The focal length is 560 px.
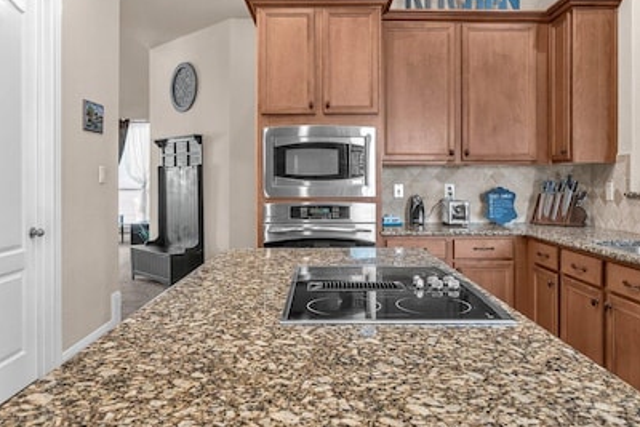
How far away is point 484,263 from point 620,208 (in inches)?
36.2

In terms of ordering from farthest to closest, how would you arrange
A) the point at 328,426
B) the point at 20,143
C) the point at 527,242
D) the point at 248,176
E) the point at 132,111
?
1. the point at 132,111
2. the point at 248,176
3. the point at 527,242
4. the point at 20,143
5. the point at 328,426

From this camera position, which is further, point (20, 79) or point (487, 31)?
point (487, 31)

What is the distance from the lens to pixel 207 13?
18.6ft

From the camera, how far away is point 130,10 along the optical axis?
5.55 meters

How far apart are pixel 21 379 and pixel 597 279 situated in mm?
3066

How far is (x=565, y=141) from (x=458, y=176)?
0.81m

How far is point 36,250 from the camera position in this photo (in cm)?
312

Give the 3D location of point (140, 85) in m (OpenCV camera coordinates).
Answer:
(-2.73, -1.94, 8.44)

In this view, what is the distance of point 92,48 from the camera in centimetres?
373

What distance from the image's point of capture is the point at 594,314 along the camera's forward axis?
2.85 m

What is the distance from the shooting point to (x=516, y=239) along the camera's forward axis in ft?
12.0

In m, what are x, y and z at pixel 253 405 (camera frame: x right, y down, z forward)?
(-0.08, 0.24, 0.70)

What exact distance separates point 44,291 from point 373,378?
290cm

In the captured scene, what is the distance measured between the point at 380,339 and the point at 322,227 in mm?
2636

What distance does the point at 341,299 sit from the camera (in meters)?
1.36

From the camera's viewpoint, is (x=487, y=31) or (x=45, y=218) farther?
(x=487, y=31)

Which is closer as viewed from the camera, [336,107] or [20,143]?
[20,143]

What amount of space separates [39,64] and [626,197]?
3595 mm

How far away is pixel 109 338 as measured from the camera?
103 centimetres

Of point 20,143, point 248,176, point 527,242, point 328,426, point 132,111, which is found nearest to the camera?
point 328,426

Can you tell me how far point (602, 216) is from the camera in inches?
149

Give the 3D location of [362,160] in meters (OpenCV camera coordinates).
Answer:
(0.28, -0.34, 3.63)
